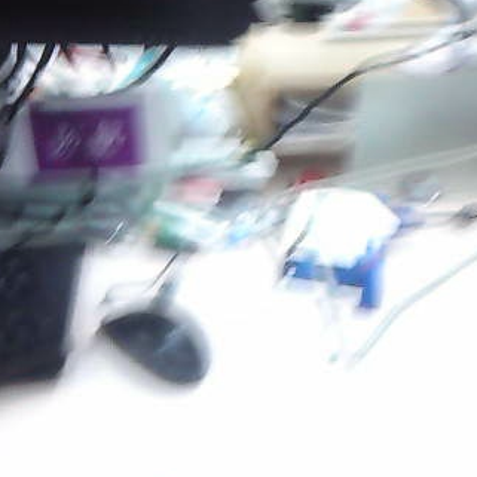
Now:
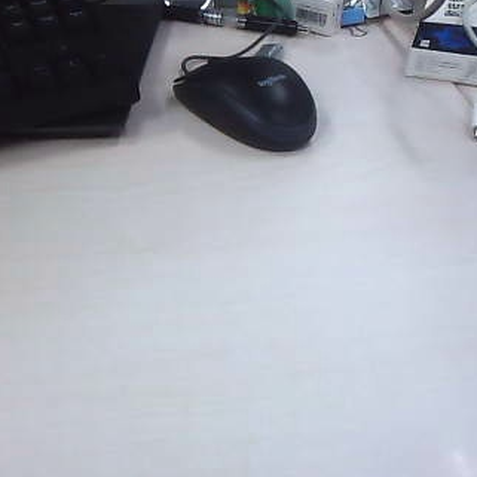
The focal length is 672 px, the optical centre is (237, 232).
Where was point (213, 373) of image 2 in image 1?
out of view
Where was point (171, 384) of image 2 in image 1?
out of view
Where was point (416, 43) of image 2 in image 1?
[285, 271]
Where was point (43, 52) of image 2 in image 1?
out of view
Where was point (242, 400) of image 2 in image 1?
out of view
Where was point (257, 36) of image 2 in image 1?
[165, 255]
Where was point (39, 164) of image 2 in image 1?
out of view
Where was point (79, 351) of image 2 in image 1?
out of view
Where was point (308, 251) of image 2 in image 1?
out of view
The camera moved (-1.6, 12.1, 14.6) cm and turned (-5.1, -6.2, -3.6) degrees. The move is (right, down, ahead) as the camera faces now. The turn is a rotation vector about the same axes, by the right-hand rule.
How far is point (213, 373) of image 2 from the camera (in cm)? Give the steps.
Match in image 1: out of view, so can't triangulate
Estimated depth ~ 27.1 cm
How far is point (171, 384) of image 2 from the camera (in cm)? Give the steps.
Match in image 1: out of view, so can't triangulate
Estimated depth ~ 26.7 cm
